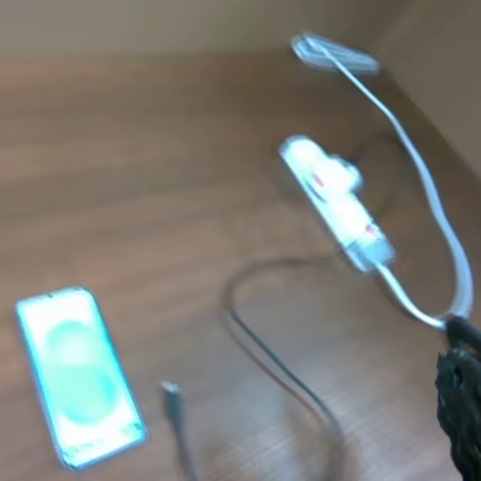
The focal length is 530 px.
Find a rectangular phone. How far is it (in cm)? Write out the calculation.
Location: (96, 424)
Opposite edges: (38, 388), (119, 361)
Apparent size = √((119 − 38)² + (388 − 361)²) = 85 px
Real size ≈ 7.2 cm
Depth = focal length × real size ÷ apparent size = 530 × 7.2 ÷ 85 = 44.9 cm
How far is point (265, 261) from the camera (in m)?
0.64
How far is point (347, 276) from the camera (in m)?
0.67
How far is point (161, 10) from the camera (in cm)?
73.1
